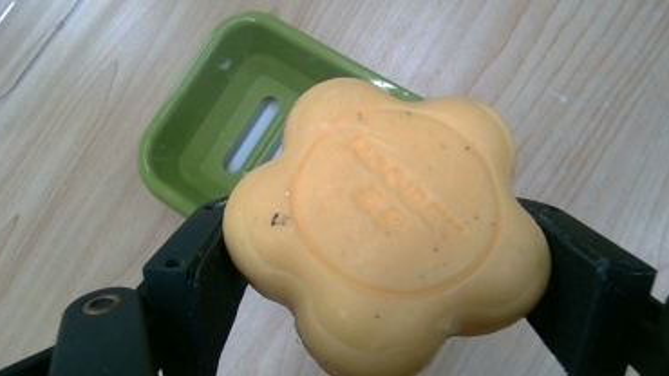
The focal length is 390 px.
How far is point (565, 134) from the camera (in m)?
0.185
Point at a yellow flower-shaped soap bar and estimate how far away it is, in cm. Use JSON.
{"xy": [384, 235], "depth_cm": 6.1}
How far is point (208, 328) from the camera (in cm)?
7.1
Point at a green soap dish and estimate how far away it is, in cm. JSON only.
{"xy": [216, 129], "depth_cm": 18.4}
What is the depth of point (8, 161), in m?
0.209
